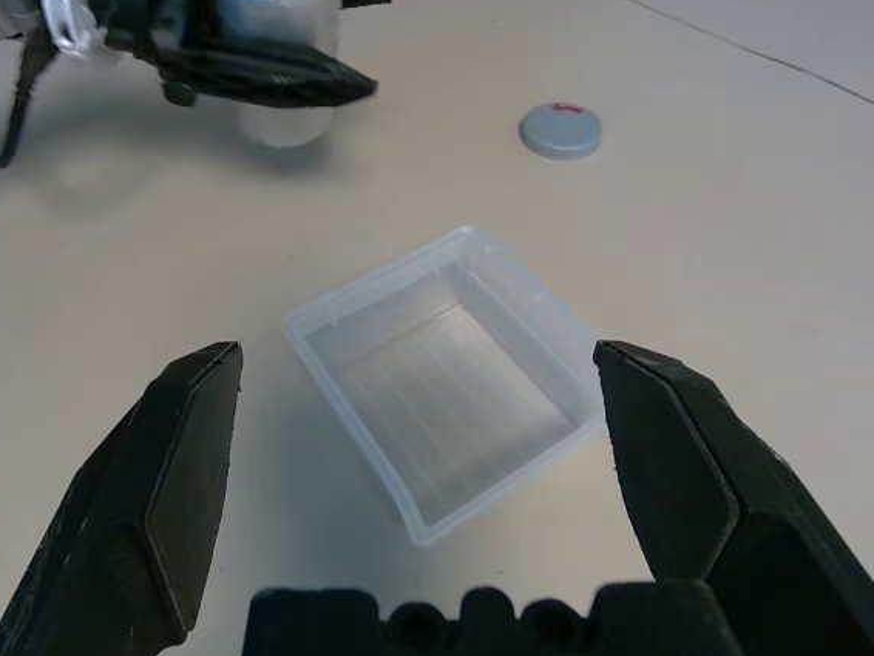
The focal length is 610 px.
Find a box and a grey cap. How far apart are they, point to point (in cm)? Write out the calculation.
Box: at (450, 375), depth ≈ 28.2 cm
Grey cap: at (561, 128), depth ≈ 37.8 cm
Gap in the image plane ≈ 16.8 cm
Depth gap = 37.8 - 28.2 = 9.6 cm
Straight-line distance = √(gap in the image plane² + depth gap²) = √(16.8² + 9.6²) = 19.3 cm
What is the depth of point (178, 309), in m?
0.316
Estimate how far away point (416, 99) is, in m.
0.424
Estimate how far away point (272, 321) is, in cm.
30.7
